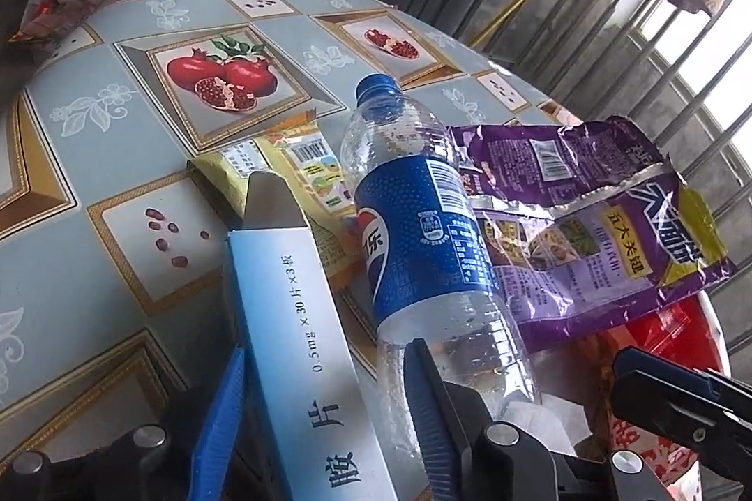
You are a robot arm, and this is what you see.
Ranking the objects by how close they appear to the image's bottom edge, closest first, does the yellow wrapper @ (298, 155) rank above the blue label @ (423, 243)?
Answer:
No
A gripper sweeps horizontally across the image from the left edge to the right edge. Which does it pass first, the blue label @ (423, 243) or the yellow wrapper @ (298, 155)?
Answer:
The yellow wrapper
Going left to right through the image, is the yellow wrapper @ (298, 155) the first of the blue label @ (423, 243) and the yellow wrapper @ (298, 155) you would count?
Answer:
Yes
